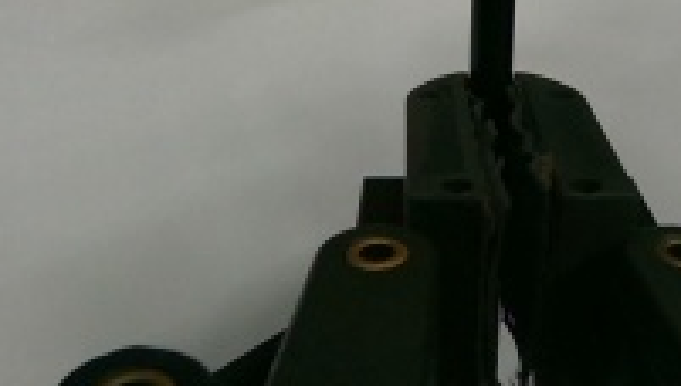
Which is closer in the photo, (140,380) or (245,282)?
(140,380)

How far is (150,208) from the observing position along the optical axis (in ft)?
0.651

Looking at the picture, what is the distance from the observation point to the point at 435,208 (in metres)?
0.080

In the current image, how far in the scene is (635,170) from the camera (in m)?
0.239

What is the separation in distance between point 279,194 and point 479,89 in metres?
0.104

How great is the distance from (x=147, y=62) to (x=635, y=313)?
193 mm

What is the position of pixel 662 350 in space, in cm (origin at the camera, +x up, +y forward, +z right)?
(-1.4, 6.4, 2.9)

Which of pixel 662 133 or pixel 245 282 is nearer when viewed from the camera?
pixel 245 282

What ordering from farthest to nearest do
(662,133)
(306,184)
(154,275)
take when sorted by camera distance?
1. (662,133)
2. (306,184)
3. (154,275)

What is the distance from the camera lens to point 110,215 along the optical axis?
0.195 metres

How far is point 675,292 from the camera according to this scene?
0.066 metres

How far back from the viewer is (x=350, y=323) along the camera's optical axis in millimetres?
66

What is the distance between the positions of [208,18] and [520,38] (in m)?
0.118

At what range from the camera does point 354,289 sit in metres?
0.070

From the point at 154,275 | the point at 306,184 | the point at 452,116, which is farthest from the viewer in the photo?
the point at 306,184

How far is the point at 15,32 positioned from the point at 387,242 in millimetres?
197

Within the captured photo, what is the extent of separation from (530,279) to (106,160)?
149 millimetres

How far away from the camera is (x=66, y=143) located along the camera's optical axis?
20.8cm

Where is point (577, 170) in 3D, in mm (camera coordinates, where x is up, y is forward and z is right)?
(3, 83, 28)

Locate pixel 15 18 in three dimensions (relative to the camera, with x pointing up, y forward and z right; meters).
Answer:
(0.056, 0.238, -0.102)

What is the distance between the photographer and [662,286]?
0.222 feet

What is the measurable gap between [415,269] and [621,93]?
224mm

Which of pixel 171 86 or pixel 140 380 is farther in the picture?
pixel 171 86
